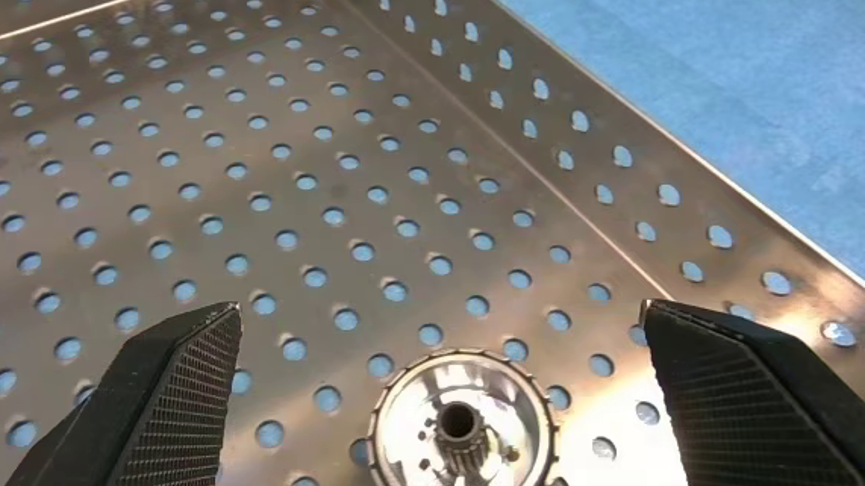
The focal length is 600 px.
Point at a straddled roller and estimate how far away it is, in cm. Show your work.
Pixel: (461, 470)
Opposite edges: (367, 440), (550, 466)
Size in pixels = √((550 - 367)² + (466 - 440)²) = 185 px
Actual size ≈ 4.3 cm
Distance = focal length × actual size / size in pixels = 600 × 4.3 / 185 = 13.9 cm
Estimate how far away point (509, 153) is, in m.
0.227
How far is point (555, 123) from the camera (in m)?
0.204
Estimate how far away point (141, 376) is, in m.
0.072
